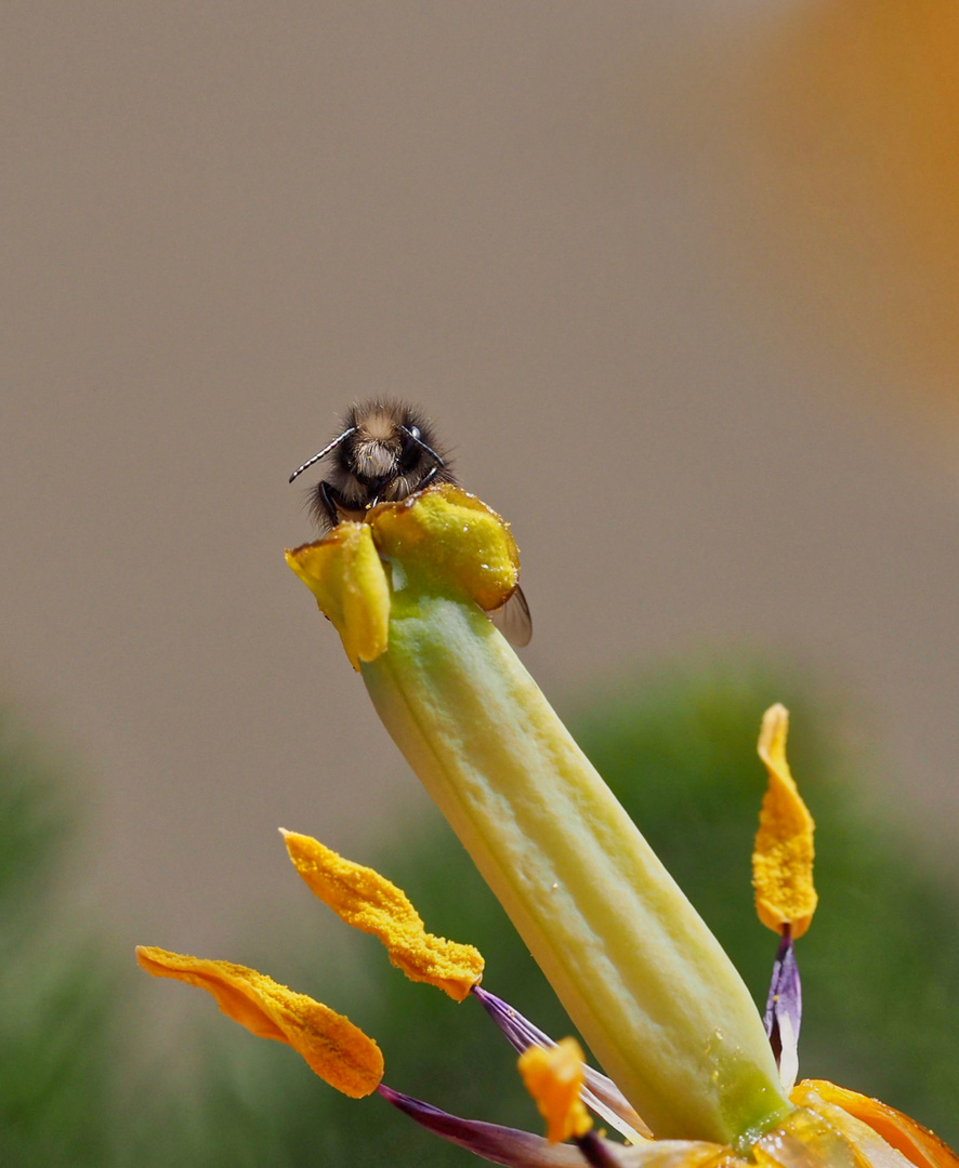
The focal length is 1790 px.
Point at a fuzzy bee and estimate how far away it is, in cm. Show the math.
Location: (391, 476)
Edge pixels: (344, 420), (531, 634)
Size in pixels = √((531 - 344)² + (634 - 420)²) = 284 px
Real size ≈ 1.2 cm
Distance from the camera = focal length · real size / size in pixels = 1790 · 1.2 / 284 = 7.6 cm
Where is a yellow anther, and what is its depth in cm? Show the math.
Location: (279, 1018)
Edge pixels: (142, 945), (380, 1074)
Size in pixels = √((380 - 142)² + (1074 - 945)²) = 271 px
Real size ≈ 1.1 cm
Distance from the camera = focal length · real size / size in pixels = 1790 · 1.1 / 271 = 7.3 cm
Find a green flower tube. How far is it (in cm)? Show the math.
Location: (540, 814)
Edge pixels: (367, 520), (741, 1141)
Size in pixels = √((741 - 367)² + (1141 - 520)²) = 725 px
Real size ≈ 2.8 cm
Distance from the camera = focal length · real size / size in pixels = 1790 · 2.8 / 725 = 6.9 cm
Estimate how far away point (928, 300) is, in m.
0.08
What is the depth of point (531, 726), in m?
0.07
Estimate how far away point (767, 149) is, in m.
0.09
